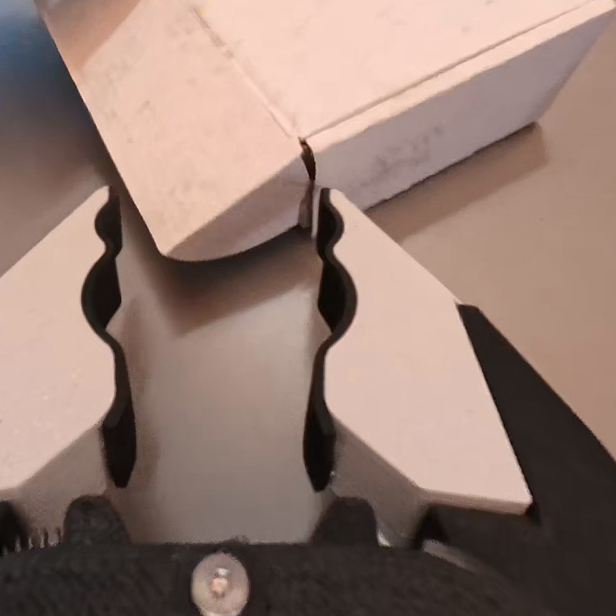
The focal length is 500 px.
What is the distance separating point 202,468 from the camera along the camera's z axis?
16.2 cm

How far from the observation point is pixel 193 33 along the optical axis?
6.14 inches

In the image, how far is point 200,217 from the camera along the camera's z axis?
142 millimetres

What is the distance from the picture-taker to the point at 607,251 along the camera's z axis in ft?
0.62

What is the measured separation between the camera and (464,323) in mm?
94

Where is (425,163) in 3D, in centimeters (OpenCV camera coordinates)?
(4.0, -5.3, 18.1)

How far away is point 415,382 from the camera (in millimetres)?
82

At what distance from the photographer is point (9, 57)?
0.22 meters

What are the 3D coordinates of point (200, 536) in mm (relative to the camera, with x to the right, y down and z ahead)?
(-33, 65, 155)

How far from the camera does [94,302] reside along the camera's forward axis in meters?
0.09

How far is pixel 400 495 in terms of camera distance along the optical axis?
7.1cm
